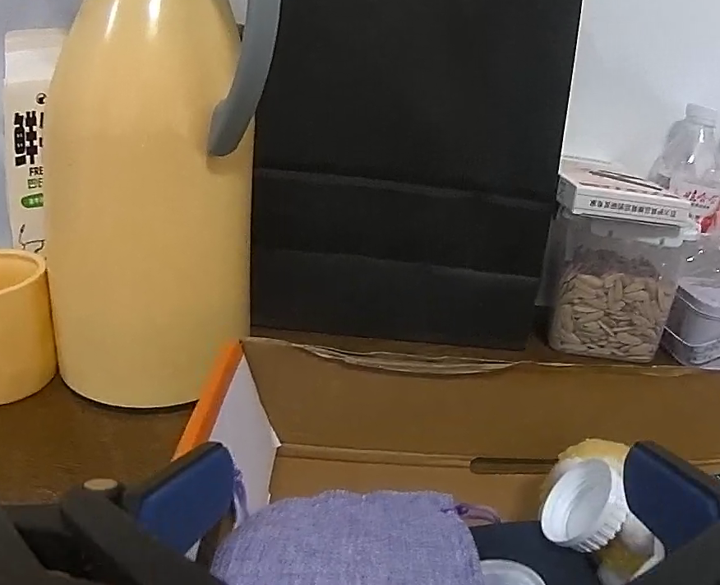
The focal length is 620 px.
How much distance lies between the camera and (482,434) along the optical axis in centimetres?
33.8

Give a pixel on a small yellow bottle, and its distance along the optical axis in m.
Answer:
(623, 557), 0.217 m

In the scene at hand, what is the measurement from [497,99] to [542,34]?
0.204 feet

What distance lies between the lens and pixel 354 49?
0.445m

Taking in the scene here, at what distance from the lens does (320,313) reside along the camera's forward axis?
19.98 inches

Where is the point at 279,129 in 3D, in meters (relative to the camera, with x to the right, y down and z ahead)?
(-0.065, -0.127, 0.467)

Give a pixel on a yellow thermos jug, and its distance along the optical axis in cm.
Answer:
(154, 158), 32.6 cm

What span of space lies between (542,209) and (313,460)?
26.4cm

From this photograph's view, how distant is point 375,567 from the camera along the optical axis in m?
0.204

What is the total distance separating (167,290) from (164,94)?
0.114m

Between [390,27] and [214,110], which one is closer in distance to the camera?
[214,110]

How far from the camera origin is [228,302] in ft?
1.278

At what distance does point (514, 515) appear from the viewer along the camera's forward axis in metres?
0.306

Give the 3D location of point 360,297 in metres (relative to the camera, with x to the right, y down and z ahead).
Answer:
(0.000, 0.004, 0.500)

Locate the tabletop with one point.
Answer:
[23, 446]

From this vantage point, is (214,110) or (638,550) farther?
(214,110)

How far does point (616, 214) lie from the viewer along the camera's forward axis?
0.421 m

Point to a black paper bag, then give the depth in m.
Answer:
[417, 117], 0.456 m

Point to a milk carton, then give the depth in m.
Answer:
(31,133), 0.402 m

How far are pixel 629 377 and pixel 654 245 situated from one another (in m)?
0.172

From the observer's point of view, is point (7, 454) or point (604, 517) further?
point (7, 454)

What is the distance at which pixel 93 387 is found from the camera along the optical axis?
370 mm

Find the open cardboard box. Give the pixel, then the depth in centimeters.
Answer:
(516,405), 33.1 centimeters
